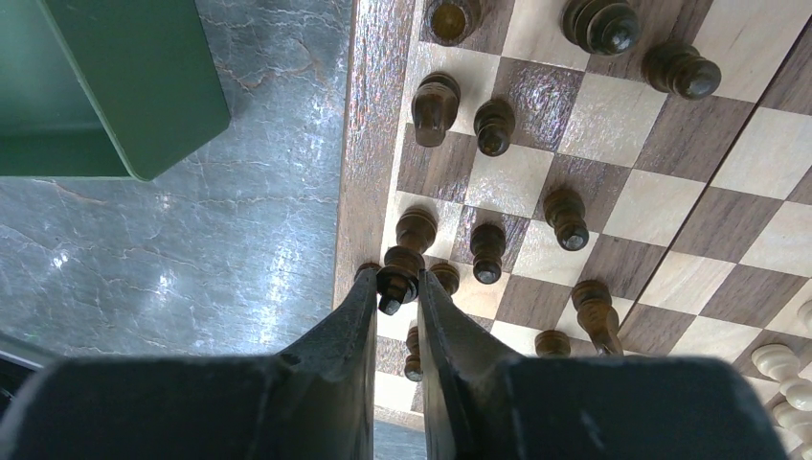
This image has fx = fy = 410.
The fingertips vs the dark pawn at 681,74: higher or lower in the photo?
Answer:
In the photo, the fingertips appear lower than the dark pawn at 681,74.
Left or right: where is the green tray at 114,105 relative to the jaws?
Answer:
Horizontally, the green tray at 114,105 is offset from the gripper to the left.
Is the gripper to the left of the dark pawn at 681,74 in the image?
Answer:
Yep.
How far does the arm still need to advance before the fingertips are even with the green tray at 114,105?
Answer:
The approach depth from the fingertips to the green tray at 114,105 is about 40 millimeters.
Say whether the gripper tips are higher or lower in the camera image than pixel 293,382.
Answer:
In the camera image, the gripper tips appear higher than pixel 293,382.
